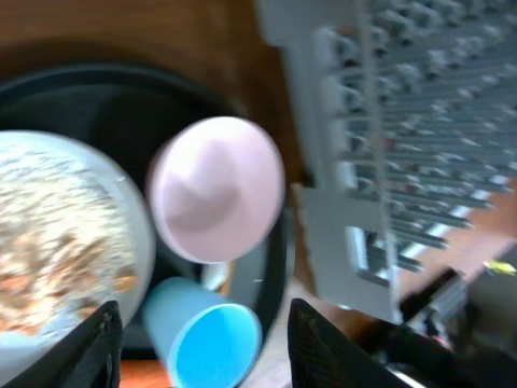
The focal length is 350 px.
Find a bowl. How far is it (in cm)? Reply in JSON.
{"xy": [214, 182], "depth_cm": 33.2}
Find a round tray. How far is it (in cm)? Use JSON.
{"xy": [119, 106], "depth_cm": 27.7}
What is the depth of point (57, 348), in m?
0.067
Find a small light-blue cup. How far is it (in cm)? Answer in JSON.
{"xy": [191, 318], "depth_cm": 24.7}
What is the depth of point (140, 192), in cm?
29.8
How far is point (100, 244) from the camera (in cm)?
28.0
